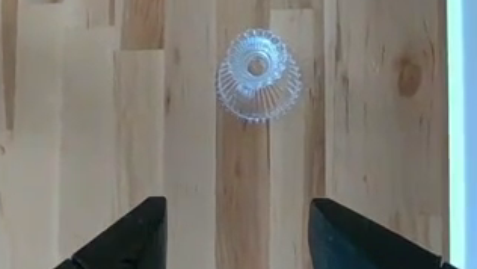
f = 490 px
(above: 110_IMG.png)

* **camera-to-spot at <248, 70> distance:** 32.0 cm.
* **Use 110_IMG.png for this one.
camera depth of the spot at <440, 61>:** 40.1 cm.
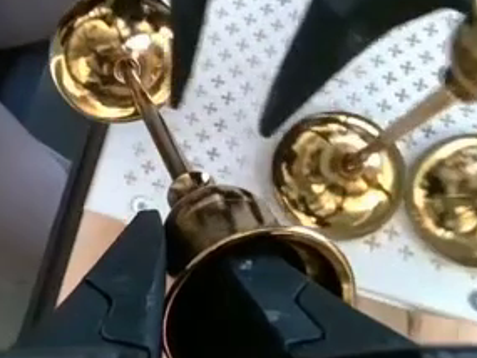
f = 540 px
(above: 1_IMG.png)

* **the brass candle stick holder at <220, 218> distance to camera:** 10.0 cm.
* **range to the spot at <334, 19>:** 17.8 cm.
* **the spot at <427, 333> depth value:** 44.1 cm.
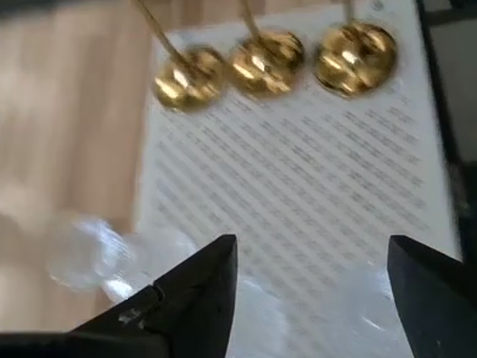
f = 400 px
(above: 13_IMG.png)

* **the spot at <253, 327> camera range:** 25.4 cm.
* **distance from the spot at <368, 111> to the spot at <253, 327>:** 17.4 cm.
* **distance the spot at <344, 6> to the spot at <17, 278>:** 48.4 cm.
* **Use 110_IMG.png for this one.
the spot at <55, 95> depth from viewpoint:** 41.4 cm.
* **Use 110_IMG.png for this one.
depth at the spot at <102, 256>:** 7.5 cm.
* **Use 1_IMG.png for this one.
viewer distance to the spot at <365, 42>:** 18.2 cm.
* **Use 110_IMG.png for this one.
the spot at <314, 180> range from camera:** 39.9 cm.
